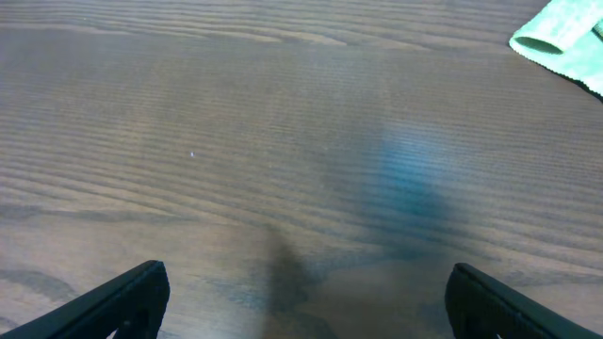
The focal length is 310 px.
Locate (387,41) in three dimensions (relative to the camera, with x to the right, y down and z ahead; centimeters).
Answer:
(7.6, -11.6, 27.5)

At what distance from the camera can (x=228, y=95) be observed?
257mm

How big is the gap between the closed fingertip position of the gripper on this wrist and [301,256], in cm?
9.2

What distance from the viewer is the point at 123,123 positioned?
25.1cm

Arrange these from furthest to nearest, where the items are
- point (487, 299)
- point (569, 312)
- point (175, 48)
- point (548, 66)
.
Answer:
point (175, 48), point (548, 66), point (569, 312), point (487, 299)

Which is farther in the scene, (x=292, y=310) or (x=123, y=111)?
(x=123, y=111)

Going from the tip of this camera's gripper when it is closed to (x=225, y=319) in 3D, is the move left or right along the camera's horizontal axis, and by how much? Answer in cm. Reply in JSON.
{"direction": "left", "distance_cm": 4.3}

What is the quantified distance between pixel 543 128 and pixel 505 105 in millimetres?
29

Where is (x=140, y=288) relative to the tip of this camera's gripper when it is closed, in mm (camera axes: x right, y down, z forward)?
(-43, -2, -14)

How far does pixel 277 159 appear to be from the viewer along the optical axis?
0.727 ft

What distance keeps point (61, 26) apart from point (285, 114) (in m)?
0.28

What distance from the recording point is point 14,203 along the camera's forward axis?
0.724 feet

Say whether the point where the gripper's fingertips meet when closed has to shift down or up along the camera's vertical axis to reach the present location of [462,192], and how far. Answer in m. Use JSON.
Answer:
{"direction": "up", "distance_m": 0.019}

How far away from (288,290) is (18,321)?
0.16 meters

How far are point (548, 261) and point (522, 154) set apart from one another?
0.237ft

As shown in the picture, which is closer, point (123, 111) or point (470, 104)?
point (470, 104)

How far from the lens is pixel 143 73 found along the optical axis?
0.917 feet

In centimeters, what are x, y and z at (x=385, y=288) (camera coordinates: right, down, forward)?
(4.7, 6.7, 17.3)

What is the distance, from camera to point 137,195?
0.22m

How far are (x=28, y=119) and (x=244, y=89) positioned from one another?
190mm

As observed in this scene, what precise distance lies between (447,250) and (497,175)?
6.5 centimetres

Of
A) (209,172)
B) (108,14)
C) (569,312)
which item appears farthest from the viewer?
(108,14)

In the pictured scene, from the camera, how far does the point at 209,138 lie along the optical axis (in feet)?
0.77

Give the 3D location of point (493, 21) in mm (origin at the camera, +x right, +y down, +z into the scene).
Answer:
(174, -137, 278)

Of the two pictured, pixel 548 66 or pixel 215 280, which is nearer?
pixel 215 280

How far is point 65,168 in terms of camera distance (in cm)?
23.3

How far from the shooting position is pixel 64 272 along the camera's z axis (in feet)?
0.63
